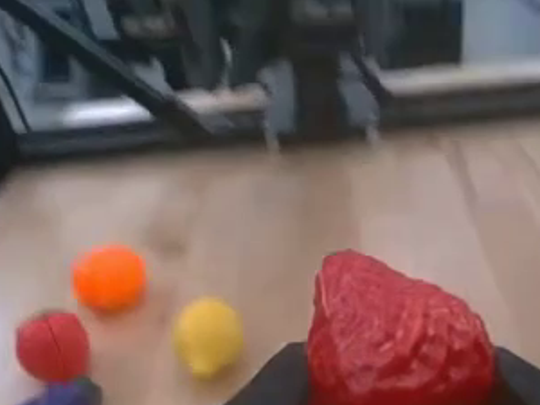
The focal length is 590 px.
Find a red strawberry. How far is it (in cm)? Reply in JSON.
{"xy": [398, 342], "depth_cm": 8.7}
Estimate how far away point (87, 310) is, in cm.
43.9
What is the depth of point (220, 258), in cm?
48.0
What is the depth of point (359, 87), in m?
0.665
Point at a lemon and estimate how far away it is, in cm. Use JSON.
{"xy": [207, 335], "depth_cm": 35.2}
